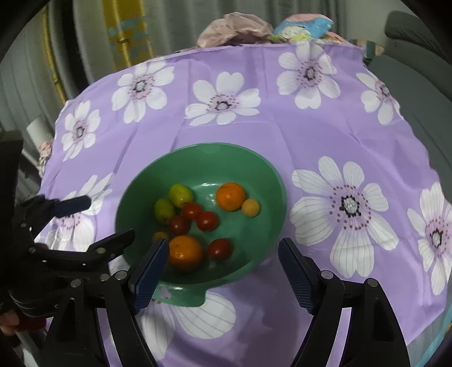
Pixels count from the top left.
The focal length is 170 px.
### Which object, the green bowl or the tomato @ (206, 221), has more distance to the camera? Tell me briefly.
The green bowl, by depth.

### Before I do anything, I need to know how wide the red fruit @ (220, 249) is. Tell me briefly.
Approximately 3 centimeters.

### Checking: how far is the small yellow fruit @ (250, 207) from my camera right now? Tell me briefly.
Estimated at 24 centimeters.

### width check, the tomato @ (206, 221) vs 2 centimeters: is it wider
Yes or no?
Yes.

